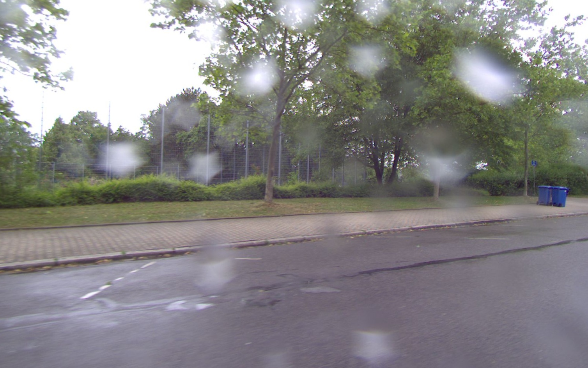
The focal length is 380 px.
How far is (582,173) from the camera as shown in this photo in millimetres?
33095

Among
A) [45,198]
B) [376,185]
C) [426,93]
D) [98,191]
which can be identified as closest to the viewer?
[45,198]

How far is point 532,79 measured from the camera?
17.8m

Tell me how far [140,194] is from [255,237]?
7.71m

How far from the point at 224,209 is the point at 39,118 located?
8396mm

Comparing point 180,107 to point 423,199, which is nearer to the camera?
point 423,199

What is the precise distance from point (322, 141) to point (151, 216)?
12.1 meters

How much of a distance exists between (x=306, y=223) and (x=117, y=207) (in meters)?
6.09

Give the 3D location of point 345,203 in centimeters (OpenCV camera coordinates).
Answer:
(212, 79, 1615)

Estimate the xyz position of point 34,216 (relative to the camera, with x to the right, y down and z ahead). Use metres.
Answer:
(-6.62, 0.81, 9.57)

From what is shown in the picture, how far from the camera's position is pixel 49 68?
1256cm

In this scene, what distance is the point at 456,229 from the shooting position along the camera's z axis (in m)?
11.5

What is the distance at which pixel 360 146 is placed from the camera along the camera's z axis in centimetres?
2150

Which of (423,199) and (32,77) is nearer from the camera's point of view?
(32,77)

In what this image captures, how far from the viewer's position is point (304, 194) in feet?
63.4

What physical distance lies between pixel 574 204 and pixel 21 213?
24981mm

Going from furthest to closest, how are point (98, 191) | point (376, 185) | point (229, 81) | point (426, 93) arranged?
point (376, 185)
point (426, 93)
point (229, 81)
point (98, 191)

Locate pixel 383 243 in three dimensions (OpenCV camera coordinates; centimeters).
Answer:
(205, 129, 891)

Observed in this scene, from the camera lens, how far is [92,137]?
142ft

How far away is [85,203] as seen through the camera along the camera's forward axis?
12411mm

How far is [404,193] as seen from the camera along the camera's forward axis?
22615 mm

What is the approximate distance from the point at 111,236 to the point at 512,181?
1324 inches

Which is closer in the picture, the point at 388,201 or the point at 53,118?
the point at 388,201
